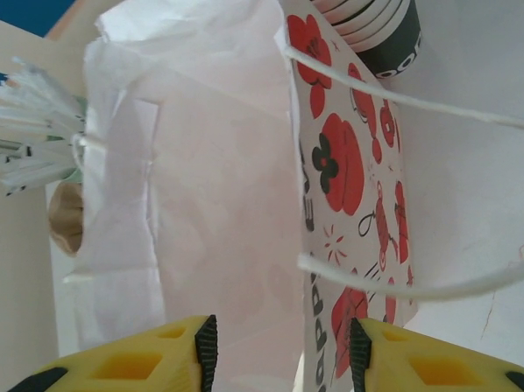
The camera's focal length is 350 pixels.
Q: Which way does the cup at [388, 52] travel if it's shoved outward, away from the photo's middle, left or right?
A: right
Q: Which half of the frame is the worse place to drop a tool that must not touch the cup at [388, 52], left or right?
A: right
